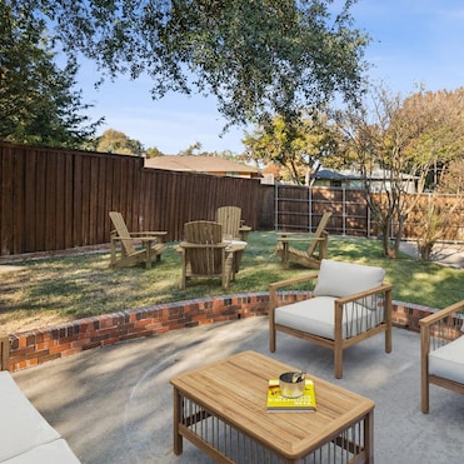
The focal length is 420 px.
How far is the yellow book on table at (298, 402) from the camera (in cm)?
216.2
